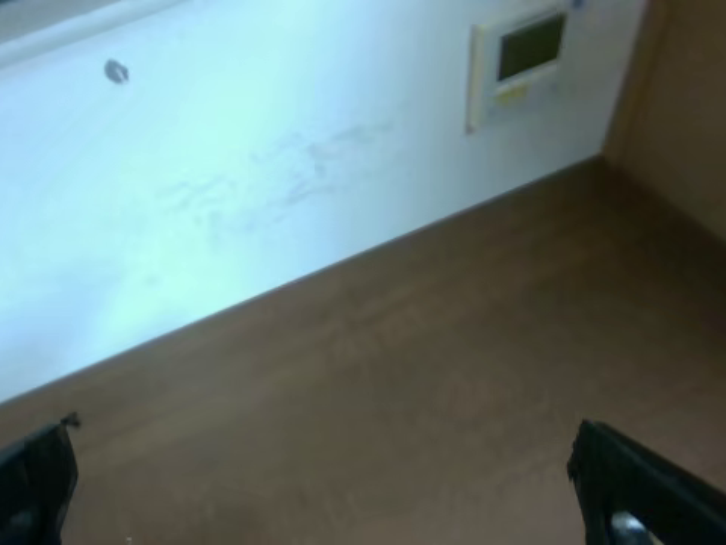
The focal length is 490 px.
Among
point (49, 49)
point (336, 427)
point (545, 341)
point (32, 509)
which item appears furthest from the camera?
point (545, 341)

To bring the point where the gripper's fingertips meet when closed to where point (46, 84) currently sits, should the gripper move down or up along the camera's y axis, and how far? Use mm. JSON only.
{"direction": "up", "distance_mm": 189}

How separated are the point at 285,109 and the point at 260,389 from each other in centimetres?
31.0

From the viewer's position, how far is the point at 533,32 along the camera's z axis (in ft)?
1.75

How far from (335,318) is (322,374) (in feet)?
0.26

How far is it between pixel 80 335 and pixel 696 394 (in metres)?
0.67

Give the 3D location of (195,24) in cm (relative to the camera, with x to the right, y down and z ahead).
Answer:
(-13.9, -20.6, 39.4)

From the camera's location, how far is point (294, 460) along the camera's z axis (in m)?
0.50

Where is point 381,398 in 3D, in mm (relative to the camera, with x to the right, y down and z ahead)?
(19, 137, 539)

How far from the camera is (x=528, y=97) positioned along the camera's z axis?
0.61 m

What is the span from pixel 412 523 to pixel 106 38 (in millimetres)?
495

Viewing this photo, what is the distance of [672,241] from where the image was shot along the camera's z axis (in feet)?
2.08

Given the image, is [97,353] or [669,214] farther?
[669,214]

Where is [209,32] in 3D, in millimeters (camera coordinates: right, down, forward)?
(-130, -204, 402)

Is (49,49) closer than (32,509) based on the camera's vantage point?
No

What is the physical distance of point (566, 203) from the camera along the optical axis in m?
0.69

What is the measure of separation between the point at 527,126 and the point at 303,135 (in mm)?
303

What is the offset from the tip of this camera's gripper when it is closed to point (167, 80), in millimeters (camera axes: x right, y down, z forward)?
(-163, -204, 322)

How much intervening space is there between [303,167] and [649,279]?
42.1 cm

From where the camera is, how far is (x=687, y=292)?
58.7 centimetres

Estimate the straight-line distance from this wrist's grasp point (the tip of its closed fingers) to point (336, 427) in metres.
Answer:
0.45

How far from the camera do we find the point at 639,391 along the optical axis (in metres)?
0.52

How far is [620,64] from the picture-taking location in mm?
639

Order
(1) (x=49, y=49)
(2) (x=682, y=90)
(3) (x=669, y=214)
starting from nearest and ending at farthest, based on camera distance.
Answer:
(1) (x=49, y=49) < (2) (x=682, y=90) < (3) (x=669, y=214)

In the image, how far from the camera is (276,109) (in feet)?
1.57

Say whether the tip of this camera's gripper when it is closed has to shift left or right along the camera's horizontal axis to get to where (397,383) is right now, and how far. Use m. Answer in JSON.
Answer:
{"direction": "right", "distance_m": 0.046}
